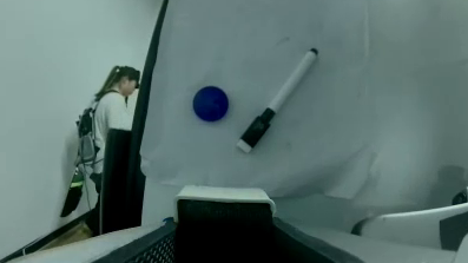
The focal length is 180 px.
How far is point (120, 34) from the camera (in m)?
1.623
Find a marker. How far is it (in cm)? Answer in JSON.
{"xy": [279, 99], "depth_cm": 14.4}
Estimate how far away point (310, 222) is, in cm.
15.1
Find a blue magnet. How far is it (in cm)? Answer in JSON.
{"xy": [211, 104], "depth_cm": 14.5}
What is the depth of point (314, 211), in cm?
15.1
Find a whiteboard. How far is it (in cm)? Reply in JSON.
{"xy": [342, 31], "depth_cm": 14.4}
